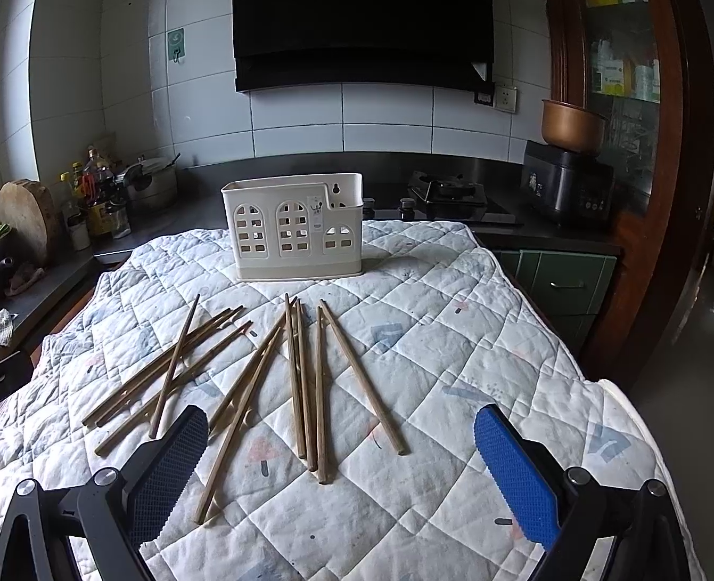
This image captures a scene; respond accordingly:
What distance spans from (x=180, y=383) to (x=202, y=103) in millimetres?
1132

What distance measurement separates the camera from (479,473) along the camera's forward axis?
21.6 cm

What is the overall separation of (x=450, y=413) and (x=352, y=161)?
1.047 m

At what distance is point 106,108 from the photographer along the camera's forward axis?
90.9 cm

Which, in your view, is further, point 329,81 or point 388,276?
point 329,81

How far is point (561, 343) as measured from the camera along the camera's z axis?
34.9 cm

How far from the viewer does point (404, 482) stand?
213 mm

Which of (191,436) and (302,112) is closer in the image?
(191,436)

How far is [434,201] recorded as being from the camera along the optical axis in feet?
3.022

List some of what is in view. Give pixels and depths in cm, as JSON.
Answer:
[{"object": "empty cream utensil holder", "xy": [294, 233], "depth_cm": 44.7}, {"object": "stove", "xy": [446, 193], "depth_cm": 92.8}, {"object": "quilted white cloth", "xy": [446, 380], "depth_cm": 30.8}]

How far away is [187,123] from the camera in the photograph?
3.339ft

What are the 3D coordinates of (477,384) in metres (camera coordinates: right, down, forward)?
(0.121, 0.090, 0.301)

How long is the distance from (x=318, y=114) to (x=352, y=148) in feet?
0.597

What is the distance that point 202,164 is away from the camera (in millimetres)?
1110

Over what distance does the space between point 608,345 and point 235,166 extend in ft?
4.856

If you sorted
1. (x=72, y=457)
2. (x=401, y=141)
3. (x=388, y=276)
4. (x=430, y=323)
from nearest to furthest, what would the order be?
(x=72, y=457) → (x=430, y=323) → (x=388, y=276) → (x=401, y=141)

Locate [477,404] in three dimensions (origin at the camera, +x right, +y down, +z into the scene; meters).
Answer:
(0.113, 0.103, 0.277)

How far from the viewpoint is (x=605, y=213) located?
30.57 inches
